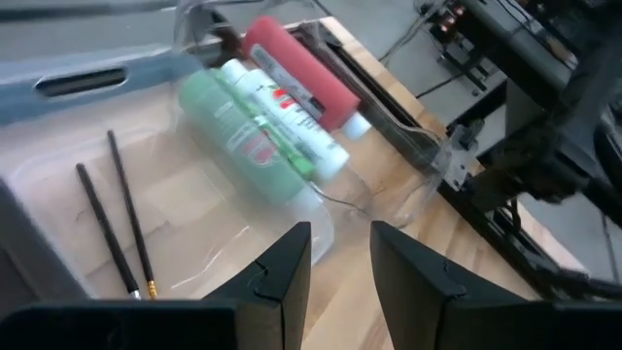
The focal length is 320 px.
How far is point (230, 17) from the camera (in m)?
0.33
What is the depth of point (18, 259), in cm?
18.5
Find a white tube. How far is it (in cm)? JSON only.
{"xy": [314, 141], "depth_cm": 31.1}
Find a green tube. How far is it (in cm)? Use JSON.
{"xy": [221, 116], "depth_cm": 27.6}
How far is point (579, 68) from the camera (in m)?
0.41
